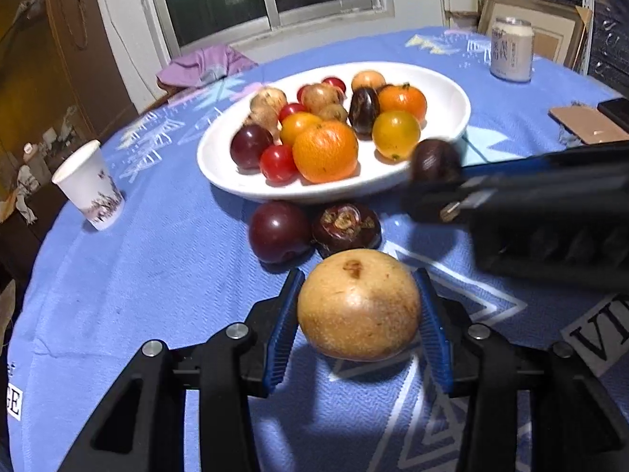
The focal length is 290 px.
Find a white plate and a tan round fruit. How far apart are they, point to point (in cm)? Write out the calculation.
White plate: at (447, 117), depth ≈ 25.3 cm
Tan round fruit: at (360, 301), depth ≈ 8.7 cm
Gap in the image plane ≈ 13.8 cm
Depth gap = 25.3 - 8.7 = 16.6 cm
Distance = √(gap in the image plane² + depth gap²) = √(13.8² + 16.6²) = 21.6 cm
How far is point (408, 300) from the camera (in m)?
0.09
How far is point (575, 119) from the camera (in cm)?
25.0
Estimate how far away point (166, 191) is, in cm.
26.6
